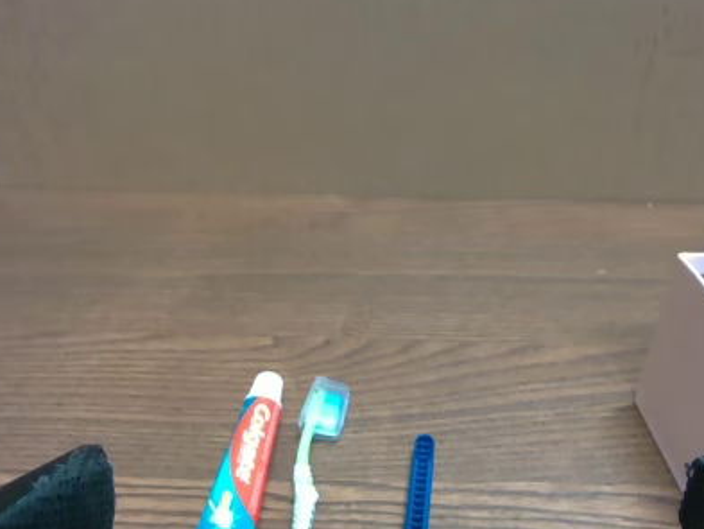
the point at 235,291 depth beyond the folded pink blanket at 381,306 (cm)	No folded pink blanket visible.
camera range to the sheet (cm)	No sheet in view.
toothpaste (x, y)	239,506
